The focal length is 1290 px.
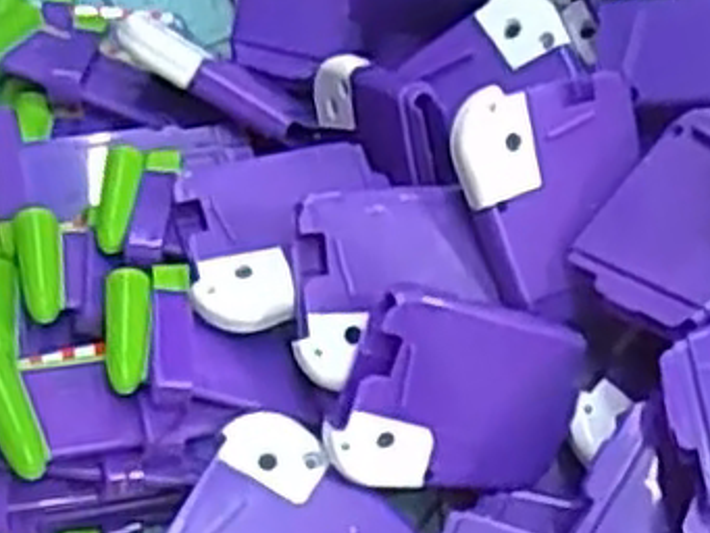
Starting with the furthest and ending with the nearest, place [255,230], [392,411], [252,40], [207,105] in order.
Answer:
[252,40] > [207,105] > [255,230] > [392,411]

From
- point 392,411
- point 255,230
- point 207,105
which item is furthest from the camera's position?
point 207,105

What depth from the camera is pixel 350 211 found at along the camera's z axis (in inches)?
13.43

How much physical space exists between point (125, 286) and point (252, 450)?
0.187 feet

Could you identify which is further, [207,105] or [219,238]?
[207,105]

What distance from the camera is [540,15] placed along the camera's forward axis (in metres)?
0.377

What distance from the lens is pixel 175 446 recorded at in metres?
0.332

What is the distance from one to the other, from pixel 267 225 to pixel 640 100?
0.108 metres

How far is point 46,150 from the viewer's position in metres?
0.392

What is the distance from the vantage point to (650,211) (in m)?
0.334

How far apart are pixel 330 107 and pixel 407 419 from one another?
0.115m

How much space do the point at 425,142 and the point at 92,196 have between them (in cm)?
10.0

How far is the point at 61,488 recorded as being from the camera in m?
0.334

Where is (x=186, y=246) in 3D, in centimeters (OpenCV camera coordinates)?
(-4.6, -0.5, 36.1)

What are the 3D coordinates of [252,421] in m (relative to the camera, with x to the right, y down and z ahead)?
(-0.027, 0.041, 0.336)

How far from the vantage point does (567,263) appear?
1.109ft

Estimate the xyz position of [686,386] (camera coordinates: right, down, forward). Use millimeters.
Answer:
(78, 28, 299)

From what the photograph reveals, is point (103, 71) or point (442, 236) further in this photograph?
point (103, 71)

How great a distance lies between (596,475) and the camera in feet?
1.023

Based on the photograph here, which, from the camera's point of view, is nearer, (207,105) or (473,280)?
(473,280)

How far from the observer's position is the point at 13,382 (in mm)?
332

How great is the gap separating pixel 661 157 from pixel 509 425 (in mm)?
81

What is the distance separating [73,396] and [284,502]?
0.062m
